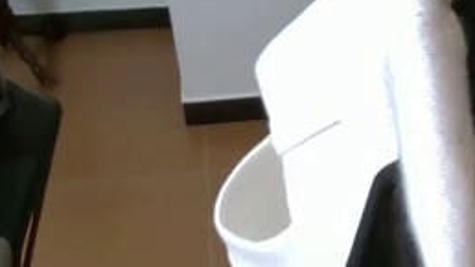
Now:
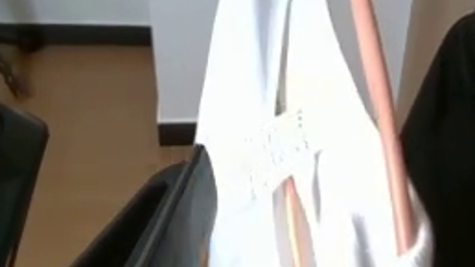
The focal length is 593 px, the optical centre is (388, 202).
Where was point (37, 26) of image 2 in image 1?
[58, 15]
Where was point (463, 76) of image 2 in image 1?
out of view
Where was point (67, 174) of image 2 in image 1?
[97, 159]
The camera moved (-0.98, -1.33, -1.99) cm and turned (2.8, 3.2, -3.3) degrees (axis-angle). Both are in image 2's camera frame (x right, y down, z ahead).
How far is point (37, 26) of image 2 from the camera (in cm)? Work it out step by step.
Same point in image 1: (58, 15)
Lens distortion: small
Corrected for the turn = (58, 15) rotated by (-2.8, -3.2, 3.3) degrees = (30, 21)
Parallax in x = 30 − 37 = -7 px, too small to triangulate
Depth by eye ≈ 218.2 cm
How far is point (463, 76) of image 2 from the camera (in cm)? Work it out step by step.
Same point in image 1: out of view, so can't triangulate
Depth by eye ≈ 62.2 cm
